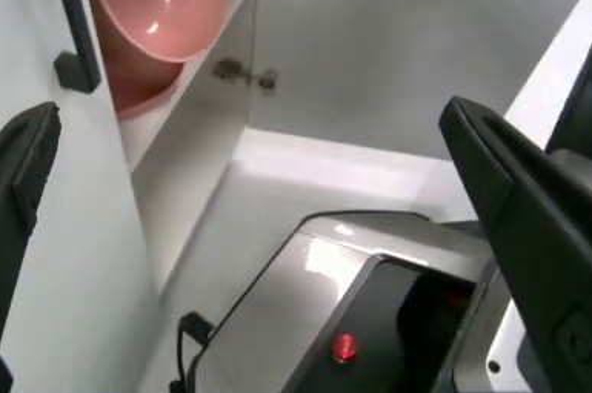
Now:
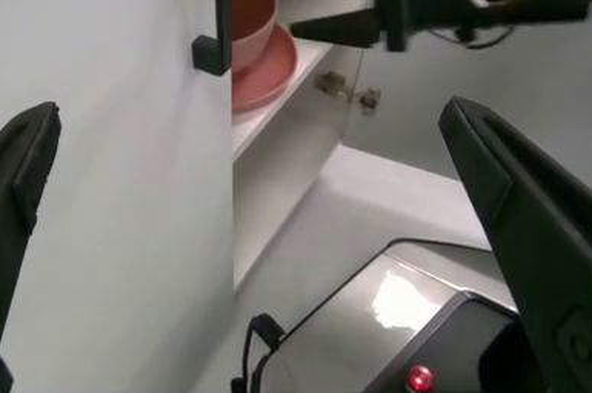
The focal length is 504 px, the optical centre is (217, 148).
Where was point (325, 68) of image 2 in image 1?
[219, 54]
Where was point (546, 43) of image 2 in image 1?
[418, 9]
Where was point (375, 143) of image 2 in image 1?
[279, 122]
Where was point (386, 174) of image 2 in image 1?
[295, 149]
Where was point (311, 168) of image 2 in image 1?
[222, 155]
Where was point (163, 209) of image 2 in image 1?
[57, 237]
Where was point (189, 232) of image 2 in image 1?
[94, 252]
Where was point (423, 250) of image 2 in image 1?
[335, 222]
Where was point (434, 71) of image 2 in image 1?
[322, 46]
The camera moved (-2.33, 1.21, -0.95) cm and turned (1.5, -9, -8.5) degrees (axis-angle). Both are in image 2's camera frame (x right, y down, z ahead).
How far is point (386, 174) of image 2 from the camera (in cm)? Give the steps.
In image 1: (295, 149)
Lens distortion: small
Without the rotation = (295, 149) rotated by (-1.5, 9, 8.5) degrees = (377, 180)
Shift in x = 377 - 386 = -9 px, too small to triangulate
Depth by eye ≈ 95.6 cm
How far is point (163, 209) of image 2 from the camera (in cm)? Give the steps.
In image 1: (57, 237)
Lens distortion: small
Without the rotation = (57, 237) rotated by (-1.5, 9, 8.5) degrees = (128, 229)
Shift in x = 128 - 163 = -35 px
Pixels from centre = 128 - 217 = -89 px
Depth = (focal length × move right - pixels from centre × move ahead) / shift = (504 × (-2.33) - (-89) × (-0.95)) / (-35) = (-1174.32 - 84.55) / (-35) = -1258.87 / (-35) = 36.0 cm
